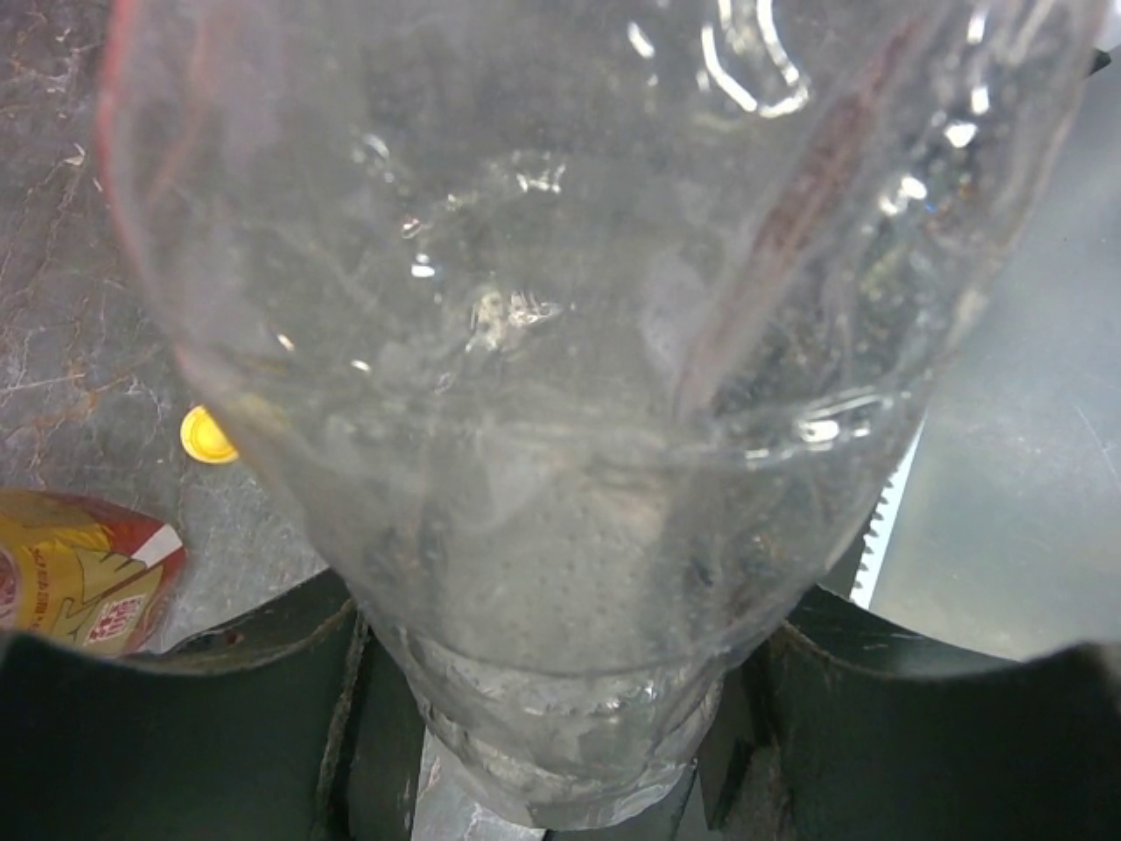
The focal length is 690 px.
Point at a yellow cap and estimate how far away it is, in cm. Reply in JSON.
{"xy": [204, 438], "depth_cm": 33.2}
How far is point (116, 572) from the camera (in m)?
0.251
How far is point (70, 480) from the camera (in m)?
0.326
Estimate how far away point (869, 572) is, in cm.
40.4
